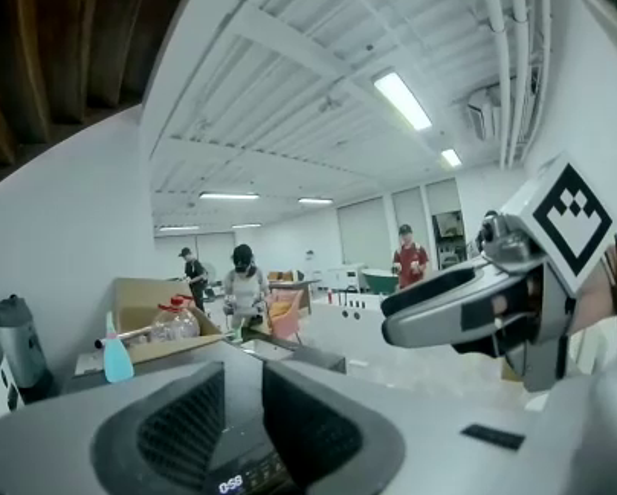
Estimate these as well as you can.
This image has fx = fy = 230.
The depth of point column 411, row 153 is 3.97 meters.
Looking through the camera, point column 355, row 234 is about 6.14 meters away.
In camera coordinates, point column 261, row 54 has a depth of 1.41 meters.
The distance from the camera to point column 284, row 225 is 6.46 meters.
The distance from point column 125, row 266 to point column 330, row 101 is 2.01 meters.
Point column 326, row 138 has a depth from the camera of 3.05 meters.
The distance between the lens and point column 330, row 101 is 1.69 meters.
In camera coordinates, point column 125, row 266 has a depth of 1.29 meters.
